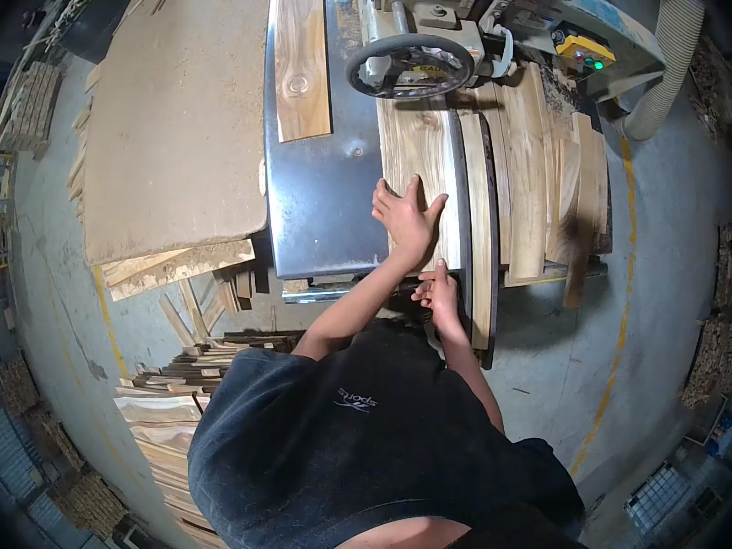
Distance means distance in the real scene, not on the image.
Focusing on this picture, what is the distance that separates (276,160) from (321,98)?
0.169 meters

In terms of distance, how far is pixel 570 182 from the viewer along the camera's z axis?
47.6 centimetres

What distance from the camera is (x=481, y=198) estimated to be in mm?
513

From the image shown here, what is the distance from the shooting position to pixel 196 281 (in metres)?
1.533

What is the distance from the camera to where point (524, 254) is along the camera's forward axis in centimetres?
54.6

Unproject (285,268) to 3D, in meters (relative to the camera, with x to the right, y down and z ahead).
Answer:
(-0.177, -0.013, 0.605)

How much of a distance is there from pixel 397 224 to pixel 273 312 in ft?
3.870

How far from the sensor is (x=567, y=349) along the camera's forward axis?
151.9 centimetres

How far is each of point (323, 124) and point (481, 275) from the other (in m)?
0.457

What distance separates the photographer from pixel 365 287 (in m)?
0.469

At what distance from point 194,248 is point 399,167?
21.28 inches

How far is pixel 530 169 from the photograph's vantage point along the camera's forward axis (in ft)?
1.665

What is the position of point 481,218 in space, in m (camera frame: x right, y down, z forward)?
(0.231, -0.113, 0.524)

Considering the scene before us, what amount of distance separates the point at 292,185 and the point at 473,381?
0.531m

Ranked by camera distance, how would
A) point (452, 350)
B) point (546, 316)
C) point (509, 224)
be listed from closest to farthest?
1. point (452, 350)
2. point (509, 224)
3. point (546, 316)

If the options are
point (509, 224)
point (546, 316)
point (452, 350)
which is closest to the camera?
point (452, 350)

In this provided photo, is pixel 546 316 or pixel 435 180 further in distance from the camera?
pixel 546 316

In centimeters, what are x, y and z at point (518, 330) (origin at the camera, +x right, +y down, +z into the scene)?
(89.5, 32.8, 146.2)

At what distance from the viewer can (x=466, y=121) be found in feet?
1.608

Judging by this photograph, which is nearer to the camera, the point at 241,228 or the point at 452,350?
the point at 452,350

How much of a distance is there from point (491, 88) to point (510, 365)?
1.538 metres

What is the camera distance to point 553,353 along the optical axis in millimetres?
1524

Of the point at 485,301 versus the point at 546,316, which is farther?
the point at 546,316
